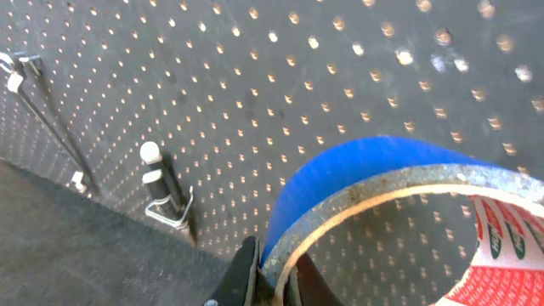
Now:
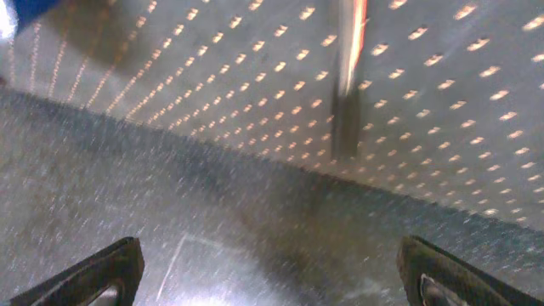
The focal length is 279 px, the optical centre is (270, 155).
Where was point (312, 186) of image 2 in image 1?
out of view
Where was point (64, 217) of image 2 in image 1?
out of view
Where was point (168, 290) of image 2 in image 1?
out of view
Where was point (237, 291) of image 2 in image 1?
out of view
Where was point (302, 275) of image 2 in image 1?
out of view
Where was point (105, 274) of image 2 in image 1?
on the gripper
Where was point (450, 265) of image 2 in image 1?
on the gripper
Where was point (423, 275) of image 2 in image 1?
on the gripper
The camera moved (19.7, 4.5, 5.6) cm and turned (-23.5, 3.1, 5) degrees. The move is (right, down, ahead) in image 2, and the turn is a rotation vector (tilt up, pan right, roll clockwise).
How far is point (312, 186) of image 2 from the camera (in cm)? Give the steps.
In image 1: out of view, so can't triangulate
Depth ≈ 27.6 cm
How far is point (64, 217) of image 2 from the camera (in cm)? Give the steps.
In image 1: out of view, so can't triangulate
Depth ≈ 28.0 cm
